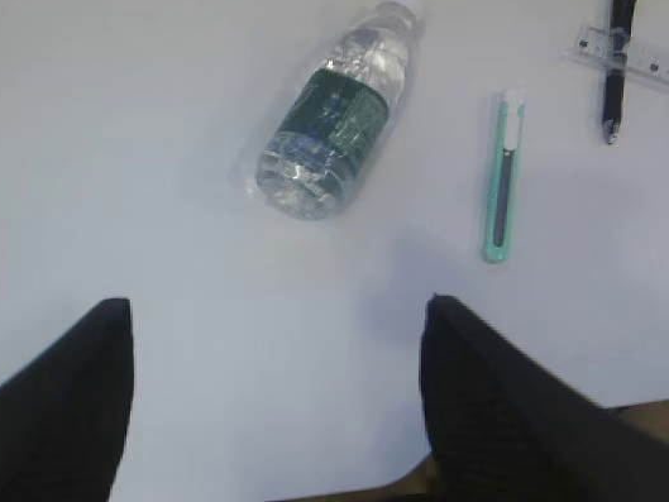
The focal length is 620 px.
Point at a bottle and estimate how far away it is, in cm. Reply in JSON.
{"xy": [313, 159], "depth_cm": 37.5}
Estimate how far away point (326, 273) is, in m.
0.40
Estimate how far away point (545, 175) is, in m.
0.42
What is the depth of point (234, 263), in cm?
40.6
